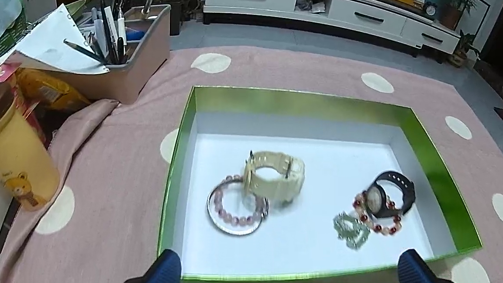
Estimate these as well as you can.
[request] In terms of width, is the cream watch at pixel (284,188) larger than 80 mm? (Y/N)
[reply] N
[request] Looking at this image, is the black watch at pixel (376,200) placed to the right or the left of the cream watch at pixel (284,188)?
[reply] Right
